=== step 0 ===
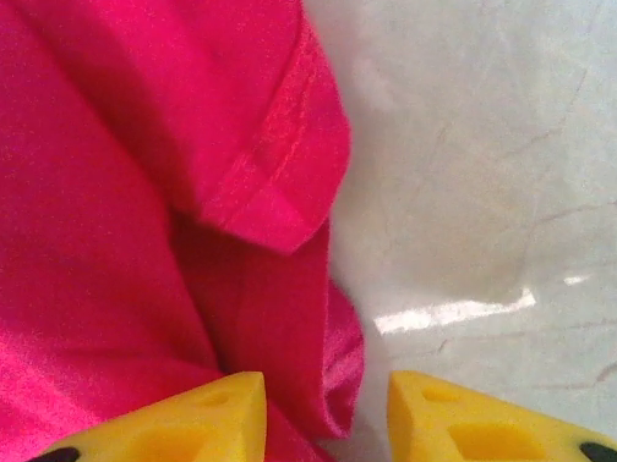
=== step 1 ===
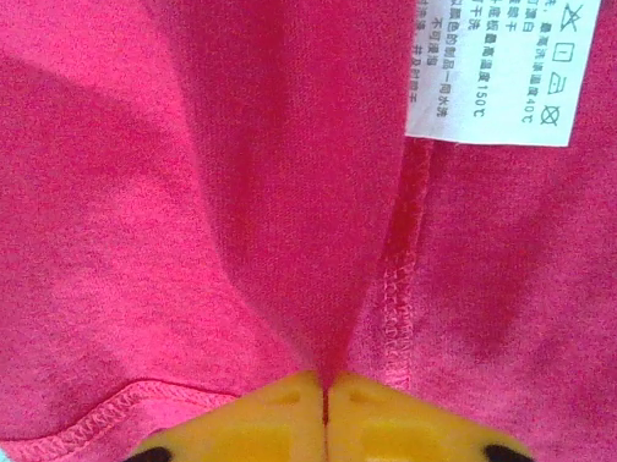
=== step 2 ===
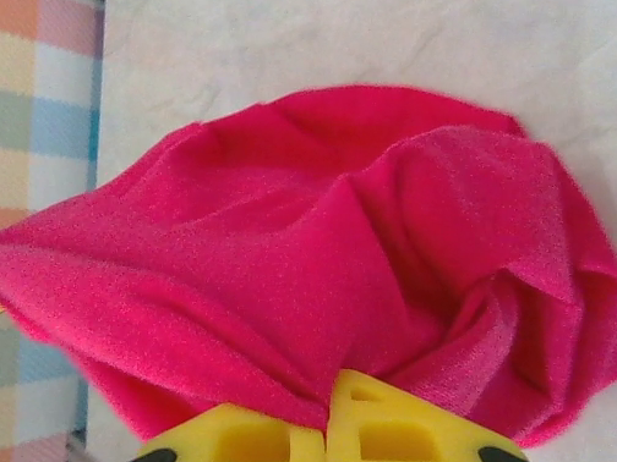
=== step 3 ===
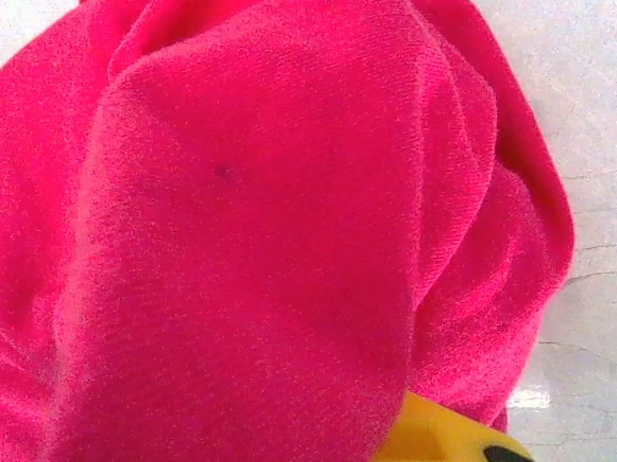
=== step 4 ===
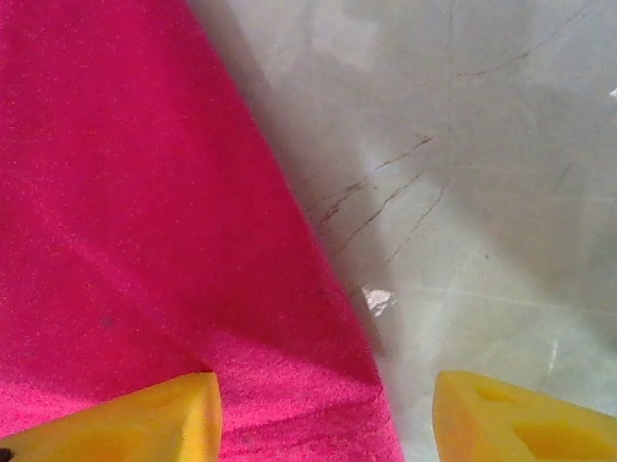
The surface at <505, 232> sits 8.1 centimetres from the camera.
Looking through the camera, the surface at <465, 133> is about 7.5 centimetres away.
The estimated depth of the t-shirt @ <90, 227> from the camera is 9.3 centimetres.
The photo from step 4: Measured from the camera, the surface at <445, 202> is 8.1 centimetres away.
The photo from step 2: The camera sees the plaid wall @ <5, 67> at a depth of 70.9 centimetres.
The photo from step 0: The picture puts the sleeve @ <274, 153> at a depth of 9.3 centimetres.
